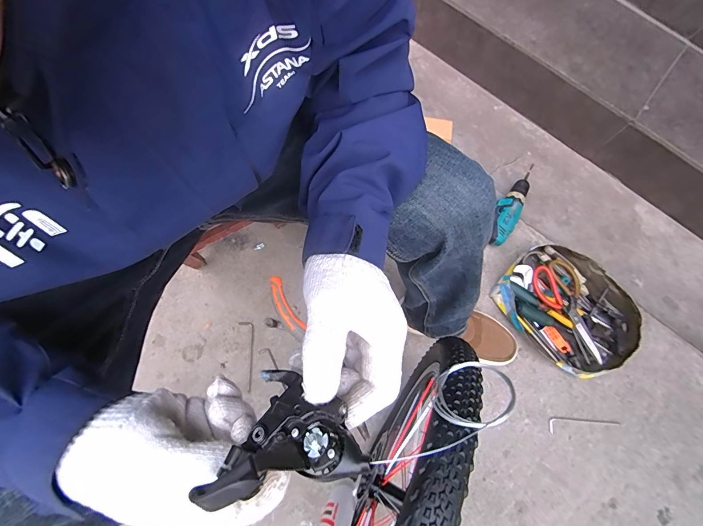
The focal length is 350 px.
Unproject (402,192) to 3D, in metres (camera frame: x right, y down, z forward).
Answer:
(0.047, -0.065, 0.326)

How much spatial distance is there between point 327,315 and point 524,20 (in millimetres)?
1028

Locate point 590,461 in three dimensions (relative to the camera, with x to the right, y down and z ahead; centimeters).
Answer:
(51.3, 42.7, 75.4)

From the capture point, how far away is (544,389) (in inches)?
31.05

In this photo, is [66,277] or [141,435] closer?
[141,435]

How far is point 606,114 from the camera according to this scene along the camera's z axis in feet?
2.72

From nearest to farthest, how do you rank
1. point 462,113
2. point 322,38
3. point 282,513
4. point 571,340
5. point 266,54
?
point 266,54 → point 322,38 → point 282,513 → point 571,340 → point 462,113

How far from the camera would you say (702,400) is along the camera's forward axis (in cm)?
77.6

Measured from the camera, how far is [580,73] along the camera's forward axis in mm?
825

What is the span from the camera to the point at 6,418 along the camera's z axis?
0.23m

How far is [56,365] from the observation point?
0.27 metres

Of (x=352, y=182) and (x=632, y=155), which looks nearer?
(x=352, y=182)

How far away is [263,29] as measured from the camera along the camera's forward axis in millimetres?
238

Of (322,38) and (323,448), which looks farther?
(322,38)

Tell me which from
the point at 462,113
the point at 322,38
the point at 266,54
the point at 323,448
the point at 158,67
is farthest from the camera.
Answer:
the point at 462,113

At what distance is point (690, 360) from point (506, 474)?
498mm

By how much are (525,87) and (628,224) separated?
0.44 meters

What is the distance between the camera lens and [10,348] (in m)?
0.26

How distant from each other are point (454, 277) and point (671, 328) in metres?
0.69

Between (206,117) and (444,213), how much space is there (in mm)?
231

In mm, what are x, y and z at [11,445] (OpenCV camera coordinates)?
(-213, 114, 220)

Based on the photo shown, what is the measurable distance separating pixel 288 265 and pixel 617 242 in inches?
31.95

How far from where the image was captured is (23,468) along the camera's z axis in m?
0.22
